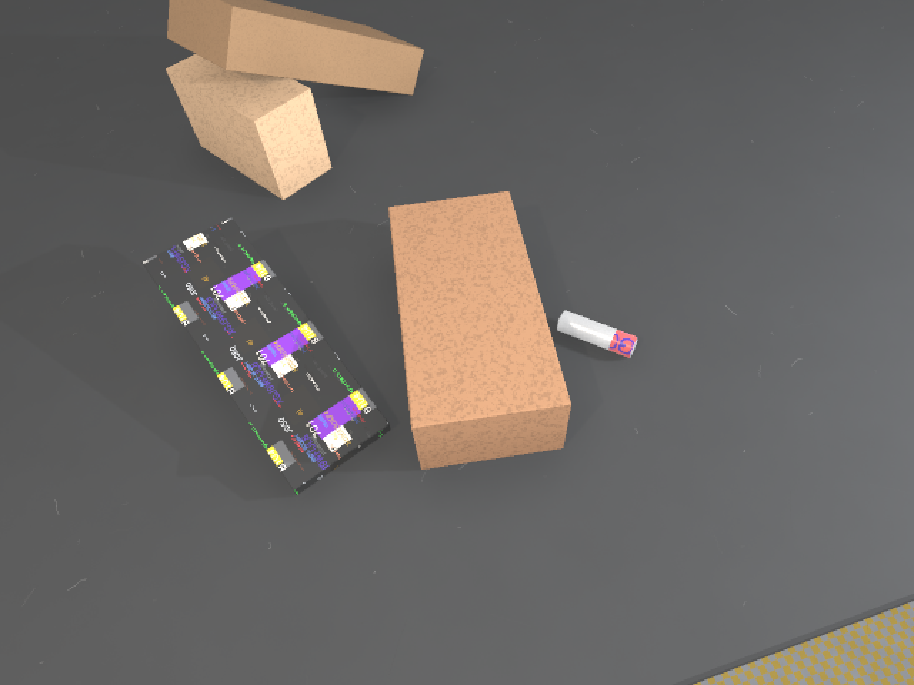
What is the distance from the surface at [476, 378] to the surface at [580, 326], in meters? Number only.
0.099
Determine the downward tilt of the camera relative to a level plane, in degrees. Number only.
53
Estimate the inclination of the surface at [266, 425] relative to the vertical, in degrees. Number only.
79
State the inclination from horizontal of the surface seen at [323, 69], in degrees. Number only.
90
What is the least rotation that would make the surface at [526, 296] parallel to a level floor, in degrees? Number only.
0
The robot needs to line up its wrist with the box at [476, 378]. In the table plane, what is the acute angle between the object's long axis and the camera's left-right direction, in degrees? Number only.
82
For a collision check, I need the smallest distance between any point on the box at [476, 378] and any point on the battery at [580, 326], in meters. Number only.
0.016
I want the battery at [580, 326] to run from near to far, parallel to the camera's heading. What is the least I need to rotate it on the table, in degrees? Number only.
56
